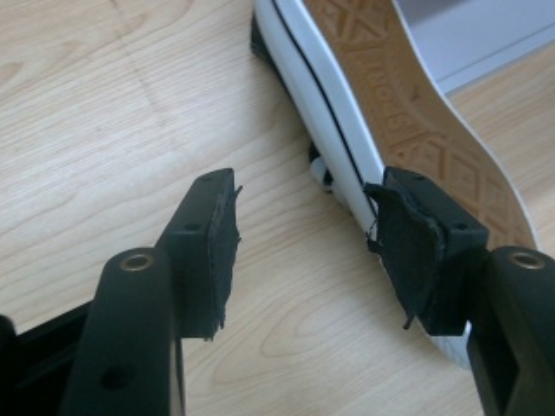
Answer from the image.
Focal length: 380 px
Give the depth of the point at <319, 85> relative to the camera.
16.9 centimetres

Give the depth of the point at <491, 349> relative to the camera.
7.0 centimetres

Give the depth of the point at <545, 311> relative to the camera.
6.0 centimetres

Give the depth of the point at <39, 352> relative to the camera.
6.6 centimetres

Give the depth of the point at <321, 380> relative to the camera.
20.8 centimetres

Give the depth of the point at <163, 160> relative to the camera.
22.9 centimetres

